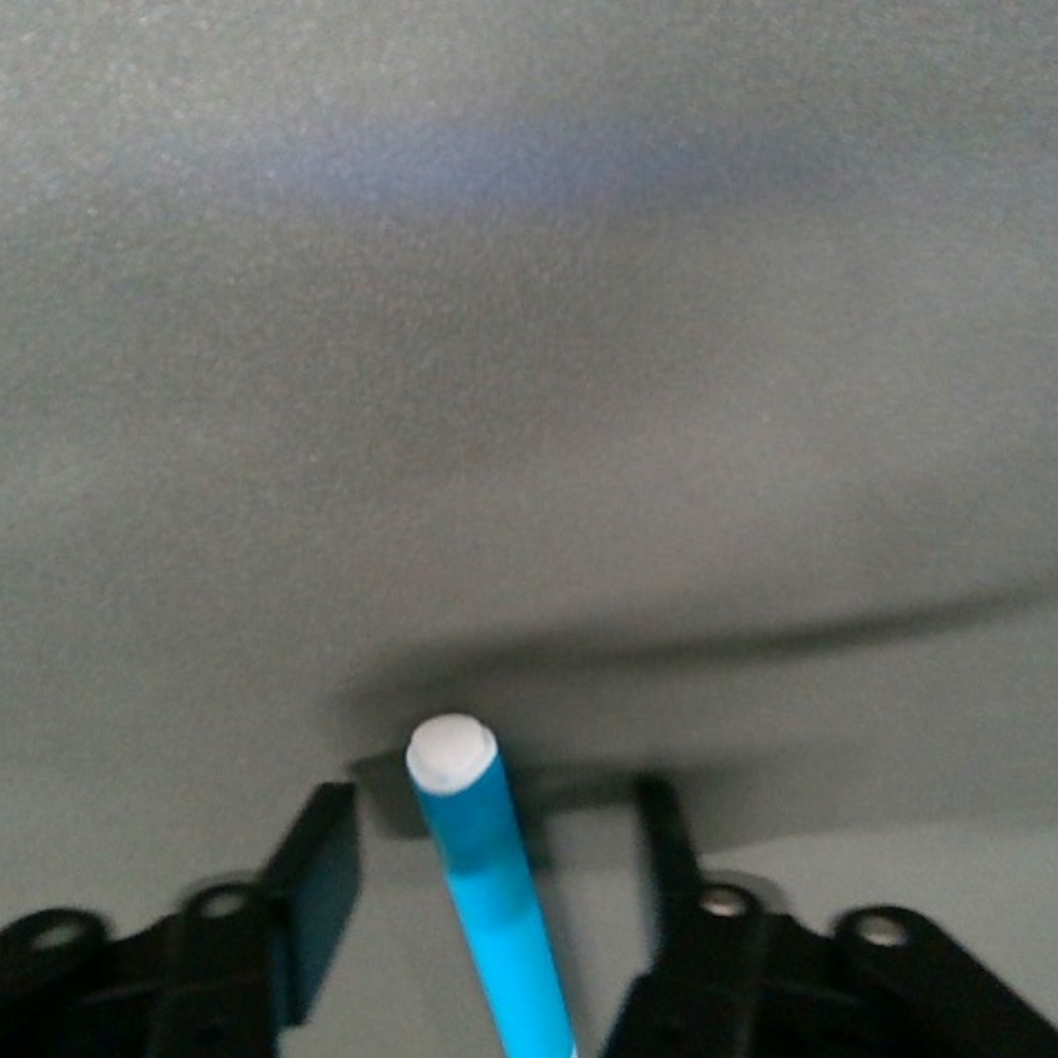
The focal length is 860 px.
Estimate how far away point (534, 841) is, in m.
0.16
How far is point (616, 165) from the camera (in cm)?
9.8
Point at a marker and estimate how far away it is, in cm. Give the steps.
Position in the image: (492, 890)
Opposite edges: (457, 907), (535, 881)
Size in pixels = √((535 - 457)² + (907 - 881)²) = 82 px
Physical size ≈ 1.4 cm
Depth = focal length · physical size / size in pixels = 860 · 1.4 / 82 = 14.7 cm
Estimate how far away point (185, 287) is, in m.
0.11
